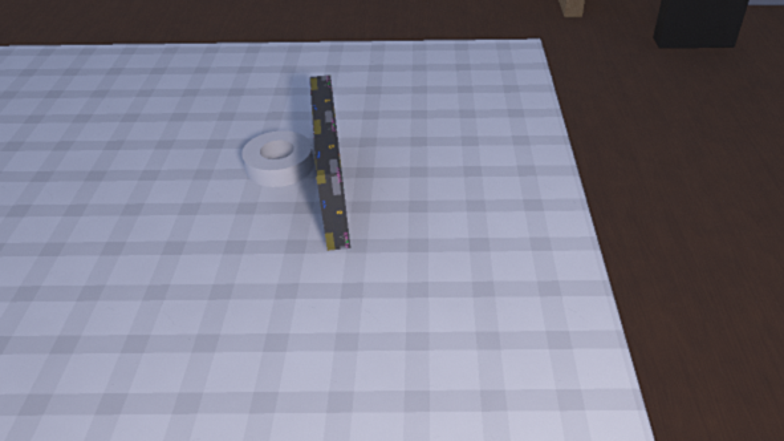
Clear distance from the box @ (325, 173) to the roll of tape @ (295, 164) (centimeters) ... 0.6
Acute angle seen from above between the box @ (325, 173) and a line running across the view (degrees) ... 83
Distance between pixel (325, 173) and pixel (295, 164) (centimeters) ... 11.9
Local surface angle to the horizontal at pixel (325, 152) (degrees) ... 0
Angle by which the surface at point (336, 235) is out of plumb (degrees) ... 0
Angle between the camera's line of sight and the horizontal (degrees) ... 40
